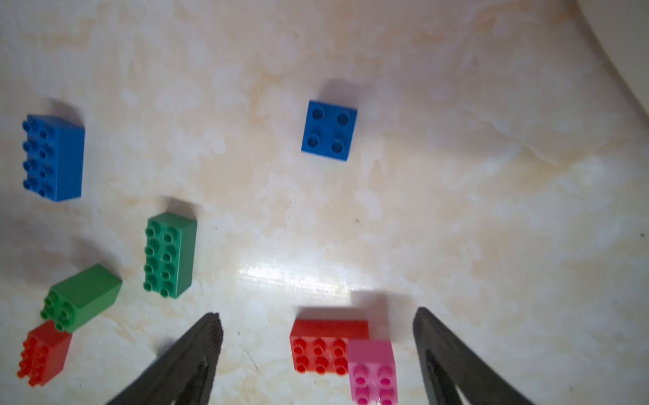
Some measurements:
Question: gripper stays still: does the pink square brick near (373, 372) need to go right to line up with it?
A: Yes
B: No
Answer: B: No

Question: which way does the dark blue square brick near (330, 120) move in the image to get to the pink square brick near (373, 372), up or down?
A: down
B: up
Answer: A: down

